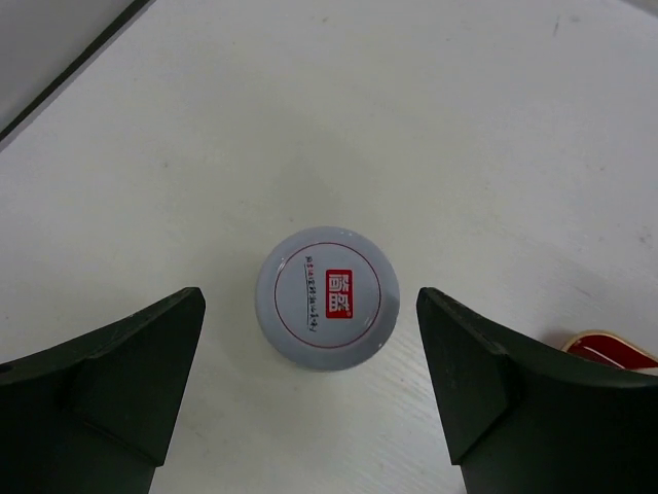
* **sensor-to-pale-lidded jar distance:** 167 millimetres.
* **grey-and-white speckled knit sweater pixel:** Not in this picture.
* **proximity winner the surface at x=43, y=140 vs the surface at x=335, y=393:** The surface at x=335, y=393.
